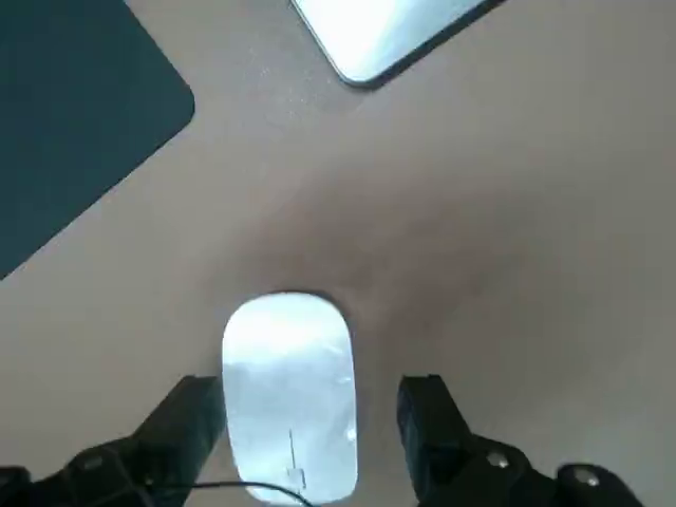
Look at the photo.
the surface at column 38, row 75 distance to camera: 171 millimeters
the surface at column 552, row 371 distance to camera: 190 millimeters
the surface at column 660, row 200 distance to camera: 170 millimeters
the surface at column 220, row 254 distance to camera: 184 millimeters
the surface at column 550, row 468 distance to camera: 202 millimeters
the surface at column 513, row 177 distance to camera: 171 millimeters
